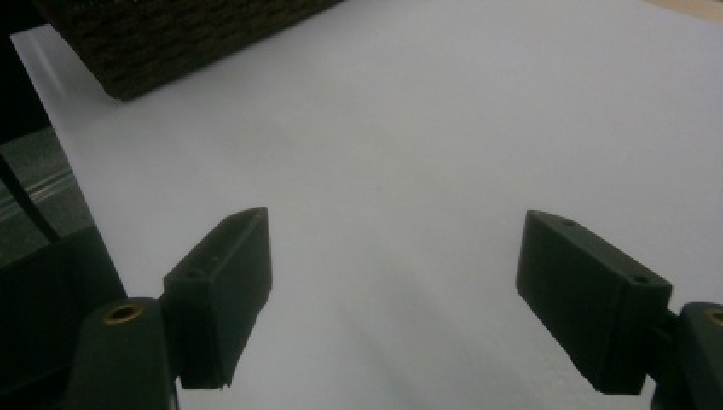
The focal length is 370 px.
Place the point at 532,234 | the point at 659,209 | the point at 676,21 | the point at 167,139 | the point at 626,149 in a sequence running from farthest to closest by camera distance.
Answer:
the point at 676,21, the point at 167,139, the point at 626,149, the point at 659,209, the point at 532,234

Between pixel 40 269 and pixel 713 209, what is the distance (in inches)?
19.72

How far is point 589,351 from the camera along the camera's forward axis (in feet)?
0.240

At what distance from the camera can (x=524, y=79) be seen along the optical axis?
29.6cm

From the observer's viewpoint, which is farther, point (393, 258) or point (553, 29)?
point (553, 29)

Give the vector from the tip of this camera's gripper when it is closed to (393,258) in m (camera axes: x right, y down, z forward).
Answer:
(0.009, 0.024, 0.097)

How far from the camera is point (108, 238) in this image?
0.758ft

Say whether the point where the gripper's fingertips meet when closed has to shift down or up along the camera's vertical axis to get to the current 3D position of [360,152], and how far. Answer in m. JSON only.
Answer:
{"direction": "up", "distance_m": 0.043}

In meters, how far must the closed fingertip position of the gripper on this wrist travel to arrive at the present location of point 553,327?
0.050

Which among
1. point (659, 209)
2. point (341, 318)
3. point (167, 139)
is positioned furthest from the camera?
point (167, 139)

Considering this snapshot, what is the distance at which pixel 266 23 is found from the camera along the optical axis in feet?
1.173

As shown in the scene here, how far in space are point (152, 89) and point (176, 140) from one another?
7.9 cm

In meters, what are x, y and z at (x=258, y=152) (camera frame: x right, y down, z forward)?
(-0.074, -0.037, 0.266)

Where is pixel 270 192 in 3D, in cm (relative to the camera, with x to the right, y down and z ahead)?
(-6.0, -0.8, 24.4)

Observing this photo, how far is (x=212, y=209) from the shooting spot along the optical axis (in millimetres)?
239

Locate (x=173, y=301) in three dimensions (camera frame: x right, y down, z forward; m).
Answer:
(-0.034, 0.018, 0.067)

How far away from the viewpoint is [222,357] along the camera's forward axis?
7.0cm

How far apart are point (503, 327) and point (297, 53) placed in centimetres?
28.8

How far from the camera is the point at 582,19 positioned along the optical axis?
34.5 centimetres

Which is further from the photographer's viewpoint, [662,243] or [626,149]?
[626,149]

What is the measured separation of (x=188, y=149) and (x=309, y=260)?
13.7cm

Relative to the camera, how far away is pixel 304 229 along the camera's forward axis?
225 mm

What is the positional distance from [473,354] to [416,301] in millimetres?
36

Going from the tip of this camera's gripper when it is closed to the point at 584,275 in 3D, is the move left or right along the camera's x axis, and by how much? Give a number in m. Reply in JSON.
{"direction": "right", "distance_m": 0.036}

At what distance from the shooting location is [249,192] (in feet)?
0.803

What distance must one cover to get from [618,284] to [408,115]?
0.751 feet

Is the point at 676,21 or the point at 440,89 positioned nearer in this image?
the point at 440,89
